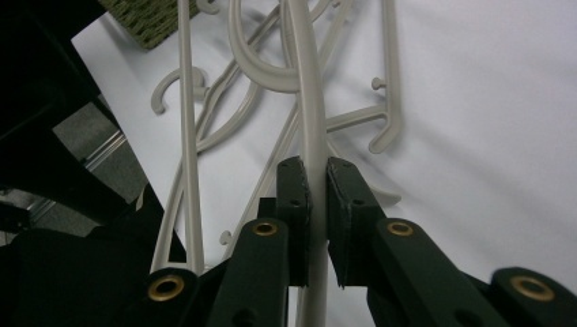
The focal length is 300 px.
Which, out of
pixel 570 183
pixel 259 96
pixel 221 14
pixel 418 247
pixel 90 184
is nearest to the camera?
pixel 418 247

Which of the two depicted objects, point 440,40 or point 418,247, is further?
point 440,40

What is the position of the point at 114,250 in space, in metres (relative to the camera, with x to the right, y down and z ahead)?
(-0.165, 0.083, 0.281)

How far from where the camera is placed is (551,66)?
19.6cm

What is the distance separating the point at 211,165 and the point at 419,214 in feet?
0.54

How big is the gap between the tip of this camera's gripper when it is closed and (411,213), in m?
0.10

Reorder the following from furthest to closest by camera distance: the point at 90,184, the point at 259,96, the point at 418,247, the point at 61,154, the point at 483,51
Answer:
the point at 90,184, the point at 61,154, the point at 259,96, the point at 483,51, the point at 418,247

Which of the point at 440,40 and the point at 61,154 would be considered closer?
the point at 440,40

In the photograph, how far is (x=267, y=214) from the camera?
88 mm

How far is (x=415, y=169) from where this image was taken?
19.6cm

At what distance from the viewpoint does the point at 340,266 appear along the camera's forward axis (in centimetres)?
8.0

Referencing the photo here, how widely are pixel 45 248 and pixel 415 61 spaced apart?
370mm

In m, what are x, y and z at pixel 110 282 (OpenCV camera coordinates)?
(-0.152, 0.103, 0.253)

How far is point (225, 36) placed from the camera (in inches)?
12.94

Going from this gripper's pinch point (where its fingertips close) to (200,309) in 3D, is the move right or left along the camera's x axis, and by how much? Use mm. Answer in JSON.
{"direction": "left", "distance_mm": 26}

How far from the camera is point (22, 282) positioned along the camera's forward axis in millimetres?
262

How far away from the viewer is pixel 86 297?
0.798ft

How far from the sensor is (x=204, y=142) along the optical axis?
10.15 inches

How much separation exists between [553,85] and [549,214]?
0.291 feet

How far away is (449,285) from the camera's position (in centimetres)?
5.2

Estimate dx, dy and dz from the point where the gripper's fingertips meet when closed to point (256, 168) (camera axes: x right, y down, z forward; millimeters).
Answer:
(-34, -2, 125)

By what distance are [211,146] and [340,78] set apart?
0.12 m

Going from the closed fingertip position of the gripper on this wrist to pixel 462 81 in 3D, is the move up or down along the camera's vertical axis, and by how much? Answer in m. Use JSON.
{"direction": "up", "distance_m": 0.066}

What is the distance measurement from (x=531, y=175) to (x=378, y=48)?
14.6cm

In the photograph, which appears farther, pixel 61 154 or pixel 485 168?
pixel 61 154

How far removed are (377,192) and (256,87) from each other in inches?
5.73

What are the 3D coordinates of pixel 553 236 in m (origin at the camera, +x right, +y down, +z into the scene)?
(0.141, 0.039, 0.157)
